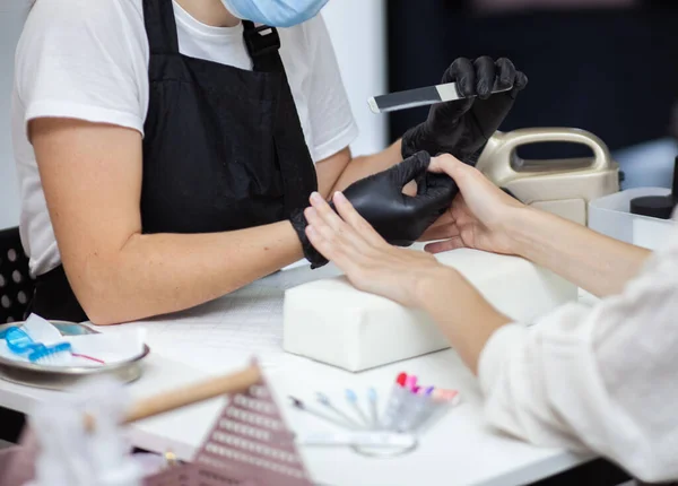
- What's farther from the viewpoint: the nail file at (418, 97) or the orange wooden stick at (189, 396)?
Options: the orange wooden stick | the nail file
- the nail file
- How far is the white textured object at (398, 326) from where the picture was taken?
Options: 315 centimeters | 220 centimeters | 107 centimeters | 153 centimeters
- 153 centimeters
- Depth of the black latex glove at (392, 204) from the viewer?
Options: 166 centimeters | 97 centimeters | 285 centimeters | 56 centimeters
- 166 centimeters
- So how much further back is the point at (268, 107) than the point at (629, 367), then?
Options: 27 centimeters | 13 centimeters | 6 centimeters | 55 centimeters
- 55 centimeters
